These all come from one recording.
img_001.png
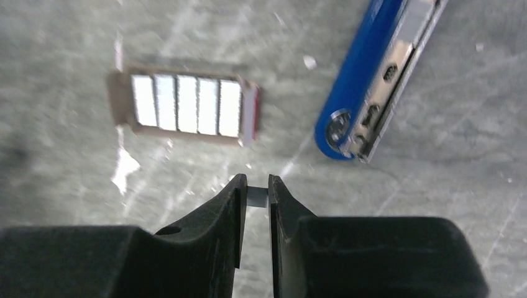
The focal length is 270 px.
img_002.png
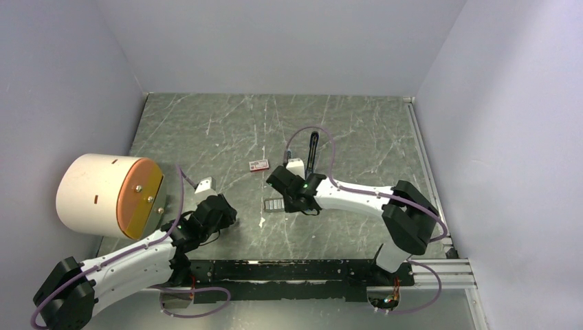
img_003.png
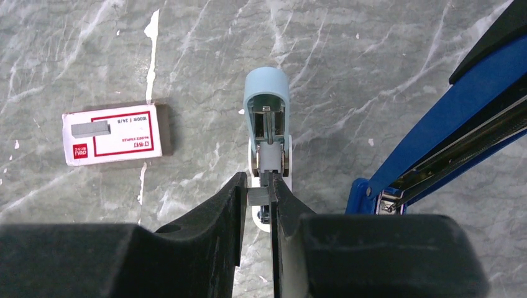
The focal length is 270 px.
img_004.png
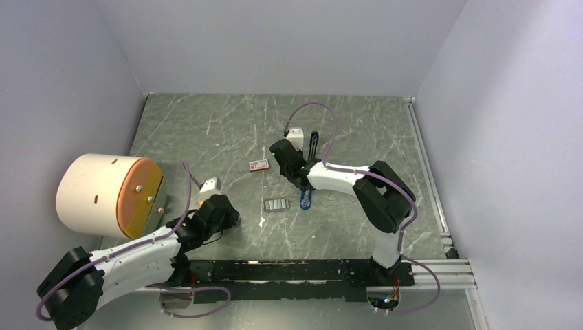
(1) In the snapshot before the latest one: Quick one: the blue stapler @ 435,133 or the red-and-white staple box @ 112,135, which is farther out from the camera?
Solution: red-and-white staple box
